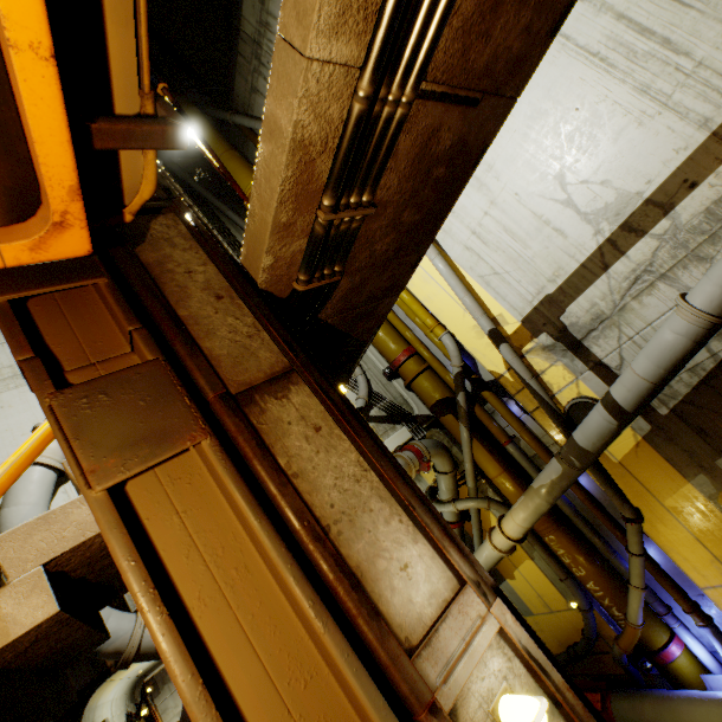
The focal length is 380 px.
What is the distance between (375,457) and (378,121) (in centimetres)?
176

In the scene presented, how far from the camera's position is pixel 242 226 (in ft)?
37.0

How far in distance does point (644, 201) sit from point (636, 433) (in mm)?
3810

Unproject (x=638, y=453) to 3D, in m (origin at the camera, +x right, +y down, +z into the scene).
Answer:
(4.89, 1.64, 6.69)

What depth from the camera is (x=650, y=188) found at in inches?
210

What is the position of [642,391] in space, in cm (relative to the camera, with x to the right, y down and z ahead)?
(386, 42, 521)

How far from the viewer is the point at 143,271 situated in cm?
210

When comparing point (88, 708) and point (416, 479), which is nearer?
point (88, 708)

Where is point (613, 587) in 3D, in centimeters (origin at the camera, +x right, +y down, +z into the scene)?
(521, 467, 785)

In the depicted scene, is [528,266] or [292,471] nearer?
[292,471]

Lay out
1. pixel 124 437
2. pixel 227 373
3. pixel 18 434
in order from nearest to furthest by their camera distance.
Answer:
pixel 124 437, pixel 227 373, pixel 18 434

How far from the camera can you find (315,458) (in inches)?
73.6

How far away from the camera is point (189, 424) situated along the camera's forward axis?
1.65m

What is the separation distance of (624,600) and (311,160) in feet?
32.9

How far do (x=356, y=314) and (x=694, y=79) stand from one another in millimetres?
5215

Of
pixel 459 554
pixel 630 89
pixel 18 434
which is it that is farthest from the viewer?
pixel 18 434

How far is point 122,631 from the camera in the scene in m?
4.84

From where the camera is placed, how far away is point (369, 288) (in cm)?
362

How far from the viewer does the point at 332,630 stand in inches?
55.4

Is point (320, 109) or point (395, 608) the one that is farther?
point (320, 109)

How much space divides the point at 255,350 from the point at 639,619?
9.13 m

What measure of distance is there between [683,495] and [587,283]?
12.9ft

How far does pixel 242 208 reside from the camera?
1243 centimetres
